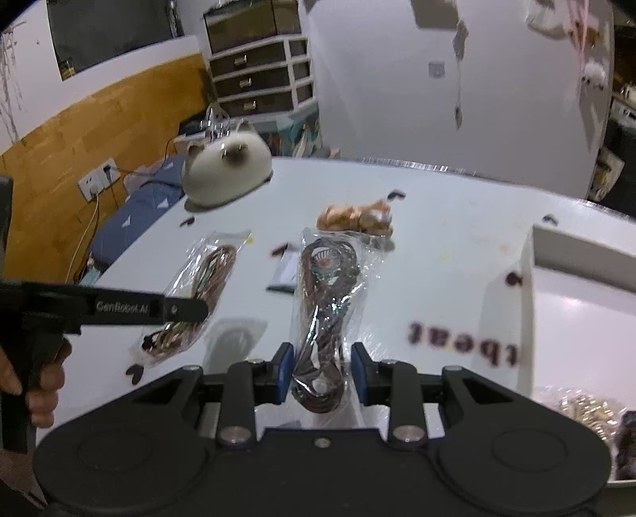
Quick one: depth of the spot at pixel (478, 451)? Depth: 4.9cm.
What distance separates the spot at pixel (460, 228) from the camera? The camera is 36.7cm from the spot at pixel (460, 228).
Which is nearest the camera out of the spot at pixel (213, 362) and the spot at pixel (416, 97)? It looks like the spot at pixel (213, 362) is nearer.
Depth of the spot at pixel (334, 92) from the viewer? Approximately 100.1cm.
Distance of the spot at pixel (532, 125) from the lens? Around 74.6cm.
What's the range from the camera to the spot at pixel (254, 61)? 79.4cm or so.
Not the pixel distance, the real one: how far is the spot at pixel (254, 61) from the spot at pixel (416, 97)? I get 58.4cm.
